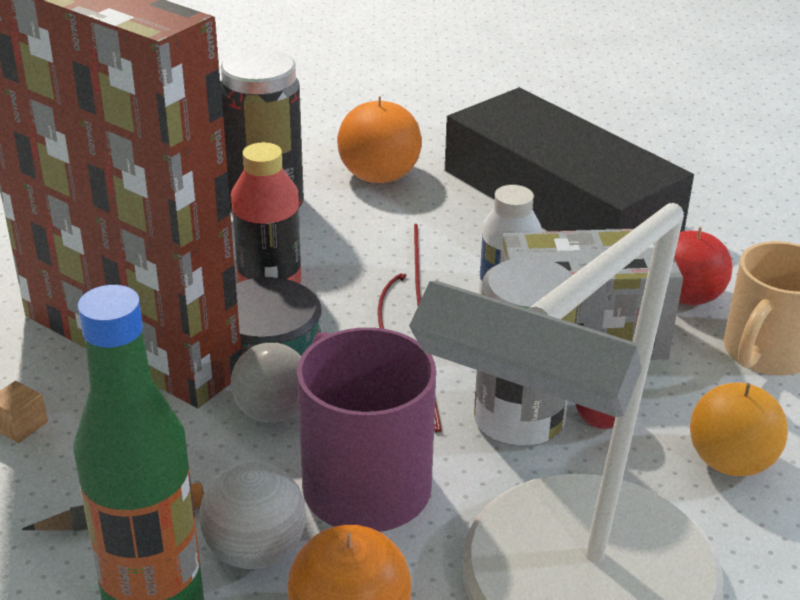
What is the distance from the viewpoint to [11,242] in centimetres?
96.2

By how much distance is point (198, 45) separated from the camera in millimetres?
777

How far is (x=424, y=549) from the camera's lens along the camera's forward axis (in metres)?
0.808

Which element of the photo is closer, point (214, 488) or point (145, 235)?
point (214, 488)

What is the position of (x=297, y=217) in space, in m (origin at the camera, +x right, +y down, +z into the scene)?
(-0.082, -0.066, 1.009)

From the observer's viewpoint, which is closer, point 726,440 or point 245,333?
point 726,440

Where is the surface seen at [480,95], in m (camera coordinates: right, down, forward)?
(0.085, -0.216, 1.331)

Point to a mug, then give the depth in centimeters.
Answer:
(766, 309), 91.2 centimeters

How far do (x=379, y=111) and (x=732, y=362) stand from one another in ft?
1.287

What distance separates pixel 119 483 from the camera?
0.663 m

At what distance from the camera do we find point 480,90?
1.340 m

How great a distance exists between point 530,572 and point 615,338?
0.318 meters

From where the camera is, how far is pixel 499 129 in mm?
1144

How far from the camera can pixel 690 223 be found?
1.131 m

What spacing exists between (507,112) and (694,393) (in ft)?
1.175

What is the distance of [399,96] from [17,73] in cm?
54.5

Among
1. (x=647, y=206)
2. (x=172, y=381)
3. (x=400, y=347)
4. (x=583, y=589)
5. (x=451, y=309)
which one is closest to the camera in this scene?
(x=451, y=309)

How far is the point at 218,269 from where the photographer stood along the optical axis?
875 millimetres
